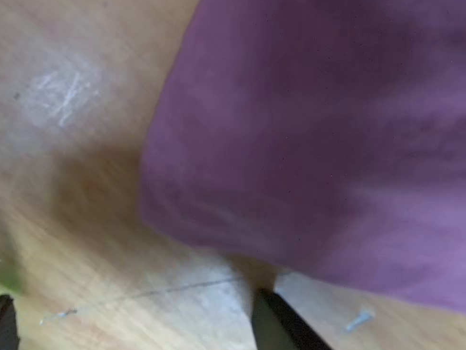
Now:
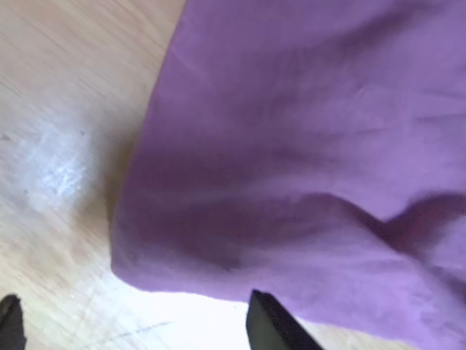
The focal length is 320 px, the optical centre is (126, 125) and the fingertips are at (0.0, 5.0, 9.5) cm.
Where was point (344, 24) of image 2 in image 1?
out of view
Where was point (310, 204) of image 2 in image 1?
out of view
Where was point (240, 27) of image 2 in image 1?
out of view
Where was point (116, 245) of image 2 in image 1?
[150, 177]
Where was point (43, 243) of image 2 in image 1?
[43, 171]
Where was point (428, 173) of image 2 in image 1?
out of view
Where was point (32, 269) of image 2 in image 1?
[29, 205]
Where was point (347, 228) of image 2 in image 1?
out of view
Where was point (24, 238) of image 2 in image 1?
[17, 163]
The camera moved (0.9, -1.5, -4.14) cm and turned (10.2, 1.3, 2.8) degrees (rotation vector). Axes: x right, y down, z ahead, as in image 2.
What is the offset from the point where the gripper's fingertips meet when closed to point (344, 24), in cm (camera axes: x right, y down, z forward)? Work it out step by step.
Same point in image 1: out of view, so can't triangulate
Depth ≈ 10.3 cm
Right of the camera ≈ 7.0 cm
Down from the camera ≈ -3.1 cm
Offset = (right, down, depth) - fingertips = (7.0, -3.1, 10.3) - (0.0, 5.0, 9.5) = (7.0, -8.1, 0.8) cm
Between the fingers? no
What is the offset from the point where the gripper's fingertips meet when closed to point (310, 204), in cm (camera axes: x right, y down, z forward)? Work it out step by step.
Same point in image 1: out of view, so can't triangulate
Depth ≈ 11.2 cm
Right of the camera ≈ 6.4 cm
Down from the camera ≈ 2.6 cm
Offset = (right, down, depth) - fingertips = (6.4, 2.6, 11.2) - (0.0, 5.0, 9.5) = (6.4, -2.4, 1.7) cm
Between the fingers? no
